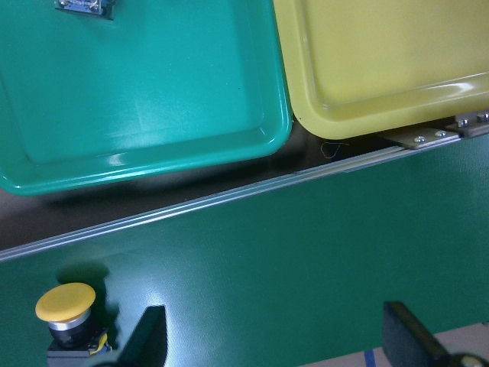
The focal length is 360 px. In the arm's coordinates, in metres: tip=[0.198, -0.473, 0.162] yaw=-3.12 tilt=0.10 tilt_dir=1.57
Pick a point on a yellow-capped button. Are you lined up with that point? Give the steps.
Yellow-capped button: pixel (66, 301)
Going straight down, the gripper lands at: (262, 235)
Offset right in the picture ≈ -0.141 m
Offset up in the picture ≈ -0.042 m
Picture right, in the arm's axes = (cos(yaw), sin(yaw)) = (cos(-3.12), sin(-3.12)) = (-1.000, -0.022)
Picture up, in the arm's axes = (-sin(yaw), cos(yaw)) = (0.022, -1.000)
Move = offset right × picture right + offset up × picture up = -0.141 × (-1.000, -0.022) + (-0.042) × (0.022, -1.000) = (0.140, 0.045) m
Target = tip + move = (0.198, -0.473) + (0.140, 0.045) = (0.338, -0.428) m
Distance to move = √(0.140² + 0.045²) = 0.147 m
Lined up (within 0.02 m)? 0.147 ≥ 0.02, so no
